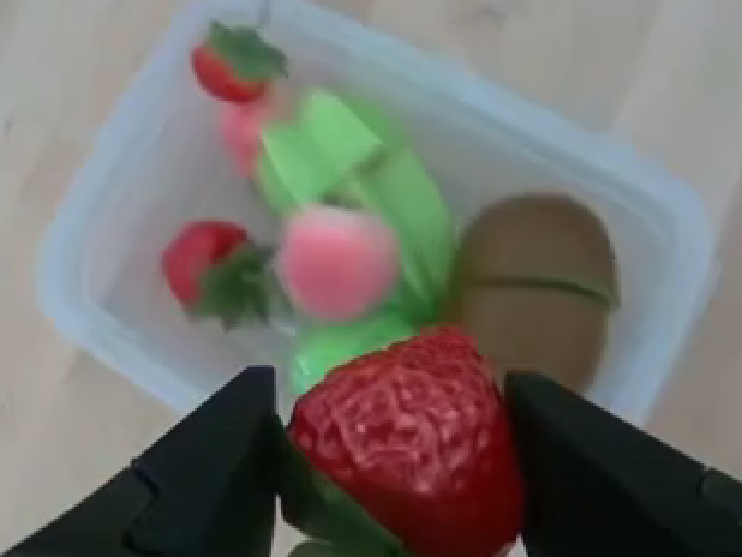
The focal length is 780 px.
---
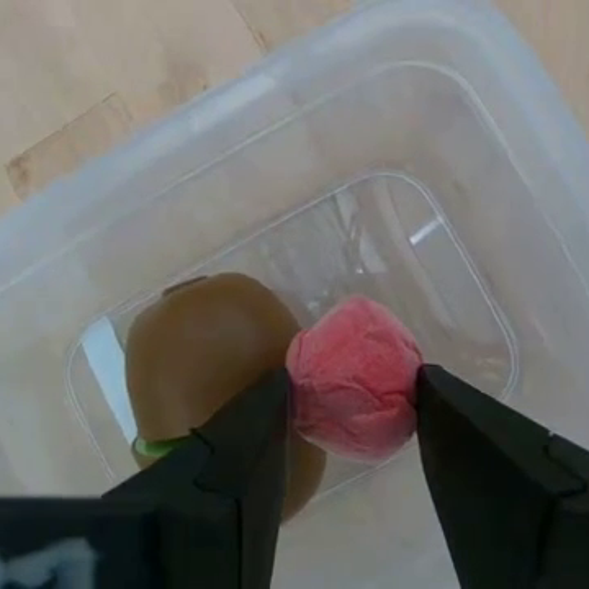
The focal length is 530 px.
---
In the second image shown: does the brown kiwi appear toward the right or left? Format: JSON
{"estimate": "left"}
